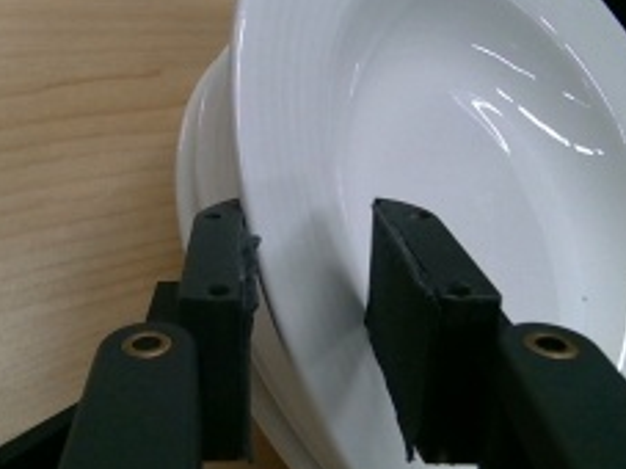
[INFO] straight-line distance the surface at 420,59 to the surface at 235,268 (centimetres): 13.9
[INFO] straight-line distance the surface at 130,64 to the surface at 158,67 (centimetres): 1.1
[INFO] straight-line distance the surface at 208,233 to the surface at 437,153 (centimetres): 12.3
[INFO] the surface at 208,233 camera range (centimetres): 8.9
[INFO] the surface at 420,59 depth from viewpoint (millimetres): 196
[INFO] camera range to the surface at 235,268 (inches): 3.2
